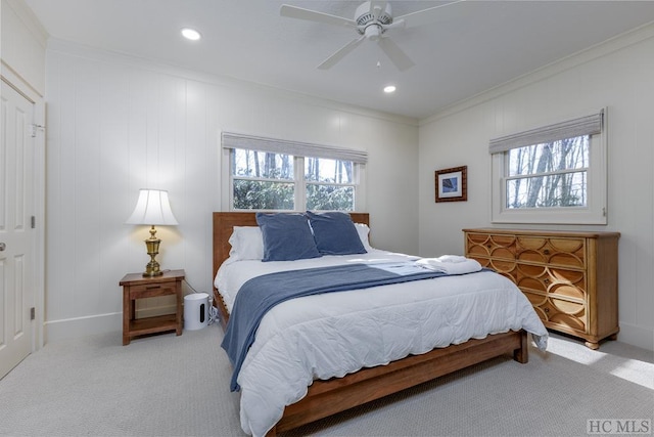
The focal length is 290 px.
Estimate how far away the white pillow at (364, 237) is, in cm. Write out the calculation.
Opposite edges: (356, 222), (368, 251)
True size ~ 39.1 cm
Size in pixels = sqrt((368 - 356)**2 + (251 - 222)**2) = 31 px
Depth = focal length * true size / size in pixels = 290 * 39.1 / 31 = 365.8 cm
